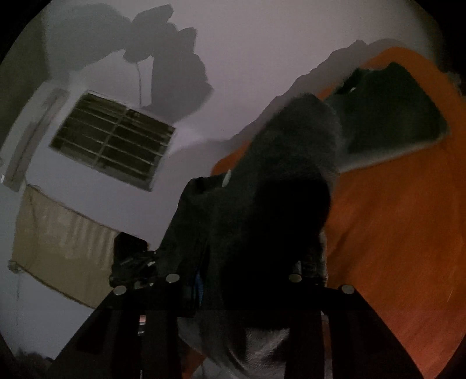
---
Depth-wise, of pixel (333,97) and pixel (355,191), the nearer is pixel (355,191).
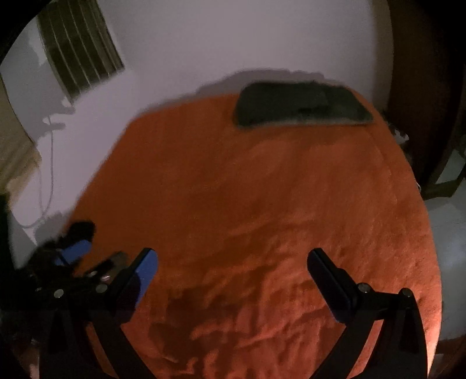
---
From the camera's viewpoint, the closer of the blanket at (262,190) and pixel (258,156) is the blanket at (262,190).
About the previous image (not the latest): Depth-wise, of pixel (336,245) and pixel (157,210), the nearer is pixel (336,245).
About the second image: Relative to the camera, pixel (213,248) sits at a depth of 36.6 centimeters.
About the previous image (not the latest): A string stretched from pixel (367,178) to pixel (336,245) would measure 23.0 centimeters.
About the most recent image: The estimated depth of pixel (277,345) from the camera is 22.5 centimeters.
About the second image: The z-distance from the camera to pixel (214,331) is 25.8 centimeters.
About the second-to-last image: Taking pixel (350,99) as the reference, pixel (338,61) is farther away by 9.4 centimeters.
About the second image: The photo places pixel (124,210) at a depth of 50.8 centimeters.
